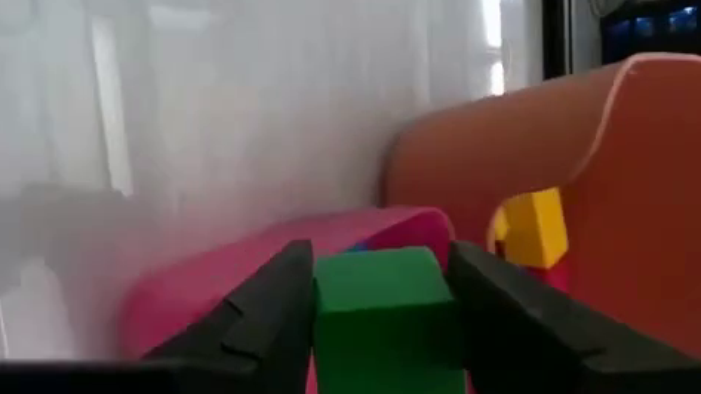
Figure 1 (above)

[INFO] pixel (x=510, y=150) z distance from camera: 0.203 meters
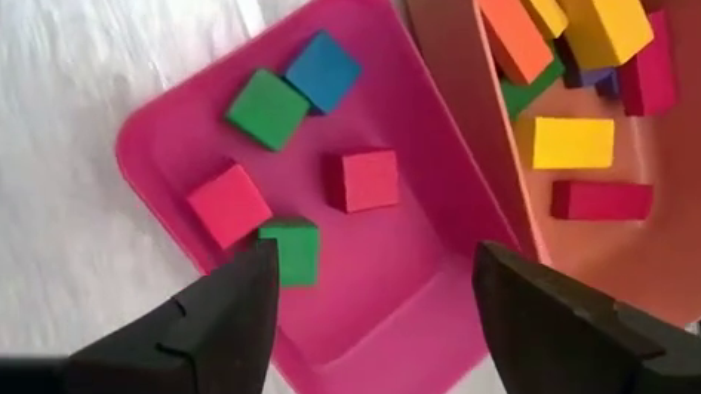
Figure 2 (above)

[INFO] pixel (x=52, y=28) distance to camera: 0.217 meters
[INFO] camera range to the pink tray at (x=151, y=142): 0.233 meters
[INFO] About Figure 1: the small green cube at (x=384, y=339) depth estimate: 0.090 meters
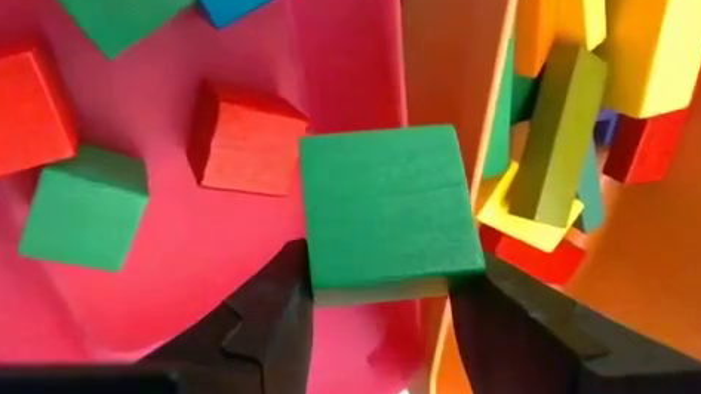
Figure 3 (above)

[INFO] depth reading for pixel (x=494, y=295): 0.083 meters
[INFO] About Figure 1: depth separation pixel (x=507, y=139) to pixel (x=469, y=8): 0.118 meters
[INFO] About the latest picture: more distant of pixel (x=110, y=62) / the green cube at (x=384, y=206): Pixel (x=110, y=62)
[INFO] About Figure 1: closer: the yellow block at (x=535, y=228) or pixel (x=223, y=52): Pixel (x=223, y=52)
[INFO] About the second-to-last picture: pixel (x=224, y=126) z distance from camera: 0.246 meters
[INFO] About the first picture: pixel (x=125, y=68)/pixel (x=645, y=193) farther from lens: Pixel (x=645, y=193)
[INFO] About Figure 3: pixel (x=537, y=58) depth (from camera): 0.199 meters
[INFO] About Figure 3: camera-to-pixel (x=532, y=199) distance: 0.205 meters
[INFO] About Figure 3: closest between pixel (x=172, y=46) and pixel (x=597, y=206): Pixel (x=172, y=46)
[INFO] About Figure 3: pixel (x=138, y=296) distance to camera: 0.197 meters
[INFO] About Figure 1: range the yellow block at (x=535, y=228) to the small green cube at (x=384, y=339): 0.235 meters
